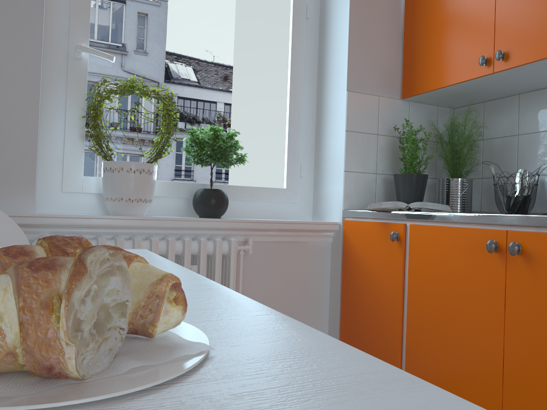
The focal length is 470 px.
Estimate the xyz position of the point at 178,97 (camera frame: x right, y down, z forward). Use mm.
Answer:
(-363, -456, 2118)

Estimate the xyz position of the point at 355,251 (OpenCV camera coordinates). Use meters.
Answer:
(0.42, 0.23, 2.07)

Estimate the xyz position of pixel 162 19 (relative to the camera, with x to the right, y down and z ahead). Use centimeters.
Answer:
(-43, -80, 209)

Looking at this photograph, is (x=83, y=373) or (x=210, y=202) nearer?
(x=83, y=373)

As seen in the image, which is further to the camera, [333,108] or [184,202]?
[333,108]

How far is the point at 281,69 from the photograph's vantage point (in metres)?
2.33

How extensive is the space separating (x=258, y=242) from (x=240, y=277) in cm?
19

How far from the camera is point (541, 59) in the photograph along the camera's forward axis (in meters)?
1.66

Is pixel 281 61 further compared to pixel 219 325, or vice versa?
pixel 281 61

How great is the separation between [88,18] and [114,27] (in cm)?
11

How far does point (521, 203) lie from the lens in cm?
193

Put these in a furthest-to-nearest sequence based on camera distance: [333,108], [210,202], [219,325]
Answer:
[333,108], [210,202], [219,325]

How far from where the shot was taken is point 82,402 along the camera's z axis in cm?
18

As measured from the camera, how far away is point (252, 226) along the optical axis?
2020mm

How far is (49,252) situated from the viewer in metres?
0.25

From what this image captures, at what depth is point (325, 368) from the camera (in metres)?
0.24

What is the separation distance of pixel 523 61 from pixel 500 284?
2.79ft

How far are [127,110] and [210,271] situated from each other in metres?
0.78

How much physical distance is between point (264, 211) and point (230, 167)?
31 centimetres

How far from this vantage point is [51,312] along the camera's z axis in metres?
0.19

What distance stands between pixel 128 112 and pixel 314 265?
1082mm

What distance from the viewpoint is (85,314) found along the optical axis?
0.65 feet

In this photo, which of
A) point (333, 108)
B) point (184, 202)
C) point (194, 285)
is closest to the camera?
point (194, 285)
